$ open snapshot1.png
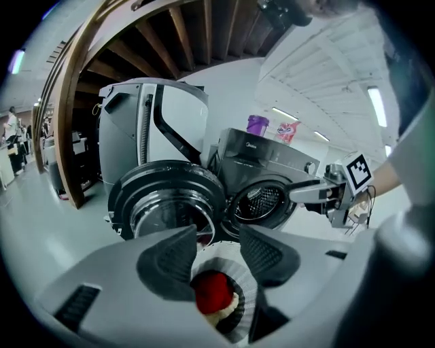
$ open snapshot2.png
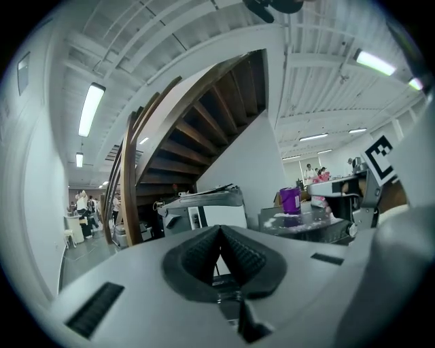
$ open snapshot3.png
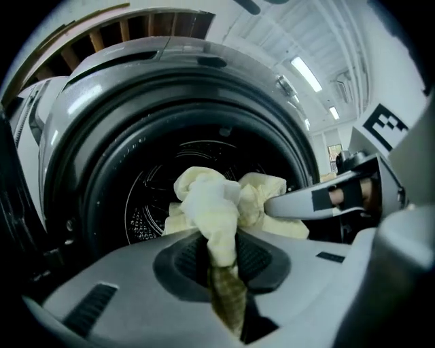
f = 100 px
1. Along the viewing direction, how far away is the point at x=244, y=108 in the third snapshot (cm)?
I'd say 12.7 cm.
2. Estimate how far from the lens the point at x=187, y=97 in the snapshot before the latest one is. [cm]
Around 84.0 cm.
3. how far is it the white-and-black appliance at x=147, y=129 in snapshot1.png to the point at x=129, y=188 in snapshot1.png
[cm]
My estimate is 33.3 cm.
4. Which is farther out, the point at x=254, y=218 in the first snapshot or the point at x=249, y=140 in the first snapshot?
The point at x=254, y=218 in the first snapshot, by depth.
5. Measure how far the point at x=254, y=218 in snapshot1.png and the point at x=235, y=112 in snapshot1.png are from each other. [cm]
The distance is about 162.4 cm.
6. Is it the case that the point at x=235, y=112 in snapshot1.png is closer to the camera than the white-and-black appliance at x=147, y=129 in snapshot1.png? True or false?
False.
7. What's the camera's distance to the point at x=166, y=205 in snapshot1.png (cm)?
That's 26.5 cm.
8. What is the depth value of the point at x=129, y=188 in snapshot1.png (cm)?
It's 23.8 cm away.
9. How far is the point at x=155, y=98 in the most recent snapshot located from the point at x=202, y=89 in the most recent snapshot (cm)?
I get 5.7 cm.
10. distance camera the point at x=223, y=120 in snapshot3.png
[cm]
Depth: 11.7 cm.
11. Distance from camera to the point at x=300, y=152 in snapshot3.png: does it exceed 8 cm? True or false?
True.
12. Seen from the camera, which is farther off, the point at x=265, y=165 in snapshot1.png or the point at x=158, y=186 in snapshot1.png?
Farther: the point at x=265, y=165 in snapshot1.png
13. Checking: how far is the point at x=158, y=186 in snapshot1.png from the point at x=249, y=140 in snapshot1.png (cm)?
My estimate is 37.6 cm.
